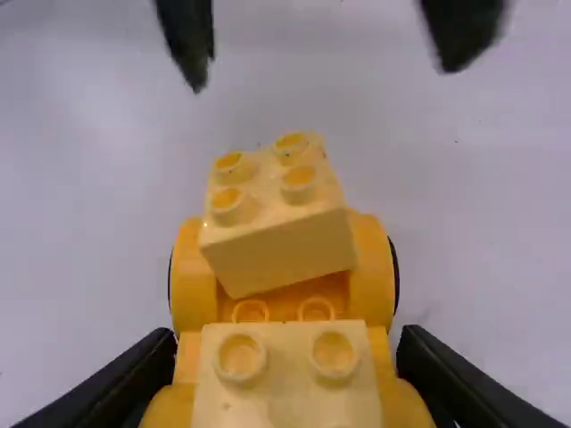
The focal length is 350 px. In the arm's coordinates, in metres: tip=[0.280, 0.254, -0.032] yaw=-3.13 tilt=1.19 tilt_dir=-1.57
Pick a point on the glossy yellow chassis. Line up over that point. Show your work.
Glossy yellow chassis: at (193, 290)
Spot straight below the gripper: (289, 346)
Offset right in the image ≈ -0.022 m
Offset up in the image ≈ 0.004 m
Image right, in the arm's axes = (cos(yaw), sin(yaw)) = (cos(-3.13), sin(-3.13)) = (-1.000, -0.012)
Image up, in the arm's axes = (-sin(yaw), cos(yaw)) = (0.012, -1.000)
Move = offset right × image right + offset up × image up = -0.022 × (-1.000, -0.012) + 0.004 × (0.012, -1.000) = (0.022, -0.004) m
New position = tip + move = (0.280, 0.254) + (0.022, -0.004) = (0.302, 0.250) m
Distance to move = √(0.022² + (-0.004)²) = 0.022 m
Lined up already (within 0.02 m)? 0.022 ≥ 0.02, so no
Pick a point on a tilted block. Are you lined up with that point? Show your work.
Tilted block: at (276, 253)
Spot straight below the gripper: (289, 346)
Offset right in the image ≈ -0.003 m
Offset up in the image ≈ 0.007 m
Image right, in the arm's axes = (cos(yaw), sin(yaw)) = (cos(-3.13), sin(-3.13)) = (-1.000, -0.012)
Image up, in the arm's axes = (-sin(yaw), cos(yaw)) = (0.012, -1.000)
Move = offset right × image right + offset up × image up = -0.003 × (-1.000, -0.012) + 0.007 × (0.012, -1.000) = (0.003, -0.007) m
New position = tip + move = (0.280, 0.254) + (0.003, -0.007) = (0.283, 0.247) m
Distance to move = √(0.003² + (-0.007)²) = 0.008 m
Lined up (within 0.02 m)? 0.008 < 0.02, so yes
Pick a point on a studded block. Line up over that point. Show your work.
Studded block: at (285, 384)
Spot straight below the gripper: (289, 346)
Offset right in the image ≈ -0.001 m
Offset up in the image ≈ -0.018 m
Image right, in the arm's axes = (cos(yaw), sin(yaw)) = (cos(-3.13), sin(-3.13)) = (-1.000, -0.012)
Image up, in the arm's axes = (-sin(yaw), cos(yaw)) = (0.012, -1.000)
Move = offset right × image right + offset up × image up = -0.001 × (-1.000, -0.012) + (-0.018) × (0.012, -1.000) = (0.001, 0.018) m
New position = tip + move = (0.280, 0.254) + (0.001, 0.018) = (0.281, 0.272) m
Distance to move = √(0.001² + 0.018²) = 0.018 m
Lined up already (within 0.02 m)? 0.018 < 0.02, so yes
